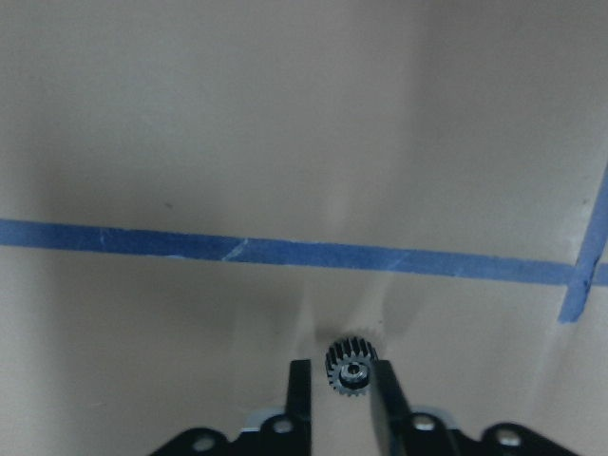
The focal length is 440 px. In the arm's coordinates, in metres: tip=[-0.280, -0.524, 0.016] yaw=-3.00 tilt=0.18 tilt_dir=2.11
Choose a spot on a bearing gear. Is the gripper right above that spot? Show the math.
Bearing gear: at (353, 366)
Going straight down, the gripper lands at: (337, 372)
Offset right in the picture ≈ 0.008 m
Offset up in the picture ≈ -0.001 m
Picture right, in the arm's axes = (cos(yaw), sin(yaw)) = (cos(-3.00), sin(-3.00)) = (-0.990, -0.141)
Picture up, in the arm's axes = (-sin(yaw), cos(yaw)) = (0.141, -0.990)
Move = offset right * picture right + offset up * picture up = 0.008 * (-0.990, -0.141) + (-0.001) * (0.141, -0.990) = (-0.008, 0.000) m
Goal = tip + move = (-0.280, -0.524) + (-0.008, 0.000) = (-0.288, -0.524) m
Distance to move = sqrt((-0.008)^2 + 0.000^2) = 0.008 m
Lined up (within 0.02 m)? 0.008 < 0.02, so yes
